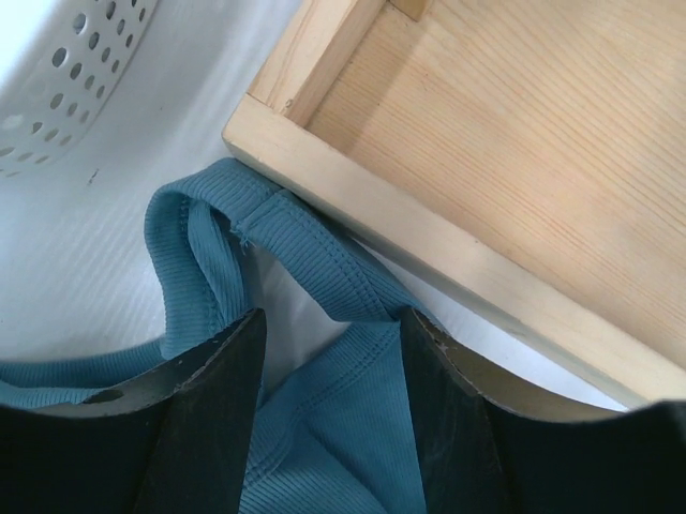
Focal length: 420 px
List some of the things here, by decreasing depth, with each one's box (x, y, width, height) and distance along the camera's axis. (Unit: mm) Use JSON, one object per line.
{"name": "wooden tray", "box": [224, 0, 462, 406], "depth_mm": 186}
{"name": "white plastic basket", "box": [0, 0, 158, 178], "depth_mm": 124}

